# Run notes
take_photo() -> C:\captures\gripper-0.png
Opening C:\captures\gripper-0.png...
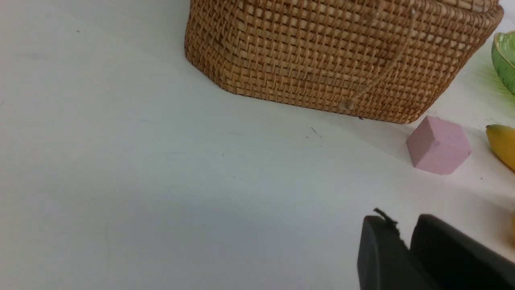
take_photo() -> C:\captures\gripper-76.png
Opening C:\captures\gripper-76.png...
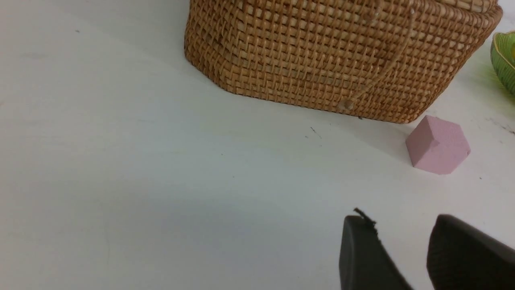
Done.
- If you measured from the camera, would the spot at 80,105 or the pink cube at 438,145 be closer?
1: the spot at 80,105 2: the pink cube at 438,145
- 1
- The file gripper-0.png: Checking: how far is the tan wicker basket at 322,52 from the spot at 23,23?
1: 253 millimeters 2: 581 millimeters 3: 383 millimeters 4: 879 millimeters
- 1
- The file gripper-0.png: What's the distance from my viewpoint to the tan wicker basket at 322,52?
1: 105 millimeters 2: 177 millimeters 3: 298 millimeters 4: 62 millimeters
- 3
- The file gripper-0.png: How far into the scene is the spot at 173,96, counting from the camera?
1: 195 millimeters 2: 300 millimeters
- 2
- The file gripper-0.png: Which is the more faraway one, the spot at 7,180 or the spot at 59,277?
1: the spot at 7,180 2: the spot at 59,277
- 1
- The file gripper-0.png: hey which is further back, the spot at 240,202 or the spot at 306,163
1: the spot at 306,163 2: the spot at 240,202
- 1
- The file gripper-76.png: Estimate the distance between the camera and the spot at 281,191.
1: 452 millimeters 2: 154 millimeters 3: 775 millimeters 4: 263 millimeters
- 4
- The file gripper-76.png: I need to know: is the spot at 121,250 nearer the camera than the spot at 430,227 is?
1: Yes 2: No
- 1
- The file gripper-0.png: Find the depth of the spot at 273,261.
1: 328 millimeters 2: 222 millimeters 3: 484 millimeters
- 2
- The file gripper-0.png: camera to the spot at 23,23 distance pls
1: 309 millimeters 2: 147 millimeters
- 1
